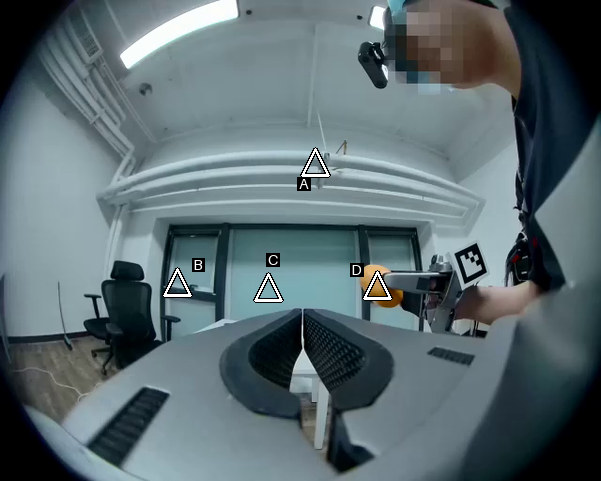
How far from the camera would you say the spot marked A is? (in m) Approximately 1.03 m.
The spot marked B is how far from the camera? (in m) Approximately 1.53 m.
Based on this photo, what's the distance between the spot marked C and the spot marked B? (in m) Approximately 1.31 m.
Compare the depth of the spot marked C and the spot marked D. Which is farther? The spot marked C.
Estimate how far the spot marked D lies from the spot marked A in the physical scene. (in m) Approximately 1.06 m.
